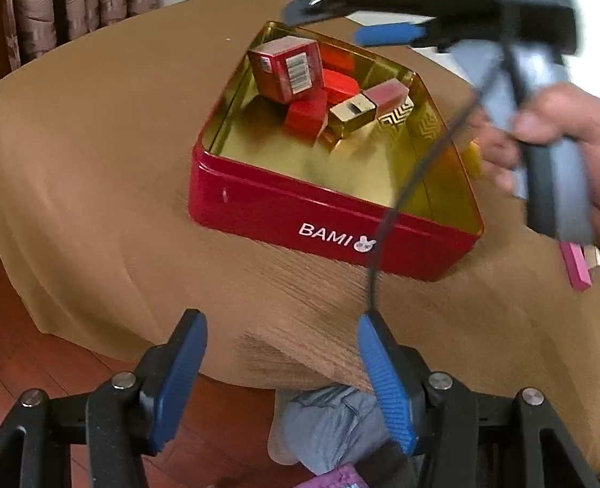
Depth to the red barcode box near (287, 70), please. In centimetres, please. Just the number. -> 24.7
Please tell me whether the tan-covered table near (83, 156) or the small red box near (306, 118) is farther from the camera. -> small red box
Find the depth of the gold box near (355, 113). In centimetres, please. Just the number. -> 26.8
which one is more distant the red BAMI tin near (287, 215) or the spot at pixel (419, 104) -> spot at pixel (419, 104)
Which has the lower depth value, the spot at pixel (325, 151) or the spot at pixel (395, 258)? -> spot at pixel (395, 258)
Looking at this photo, what's the depth of the spot at pixel (339, 294) (centimetres)? Just the number. -> 19.7
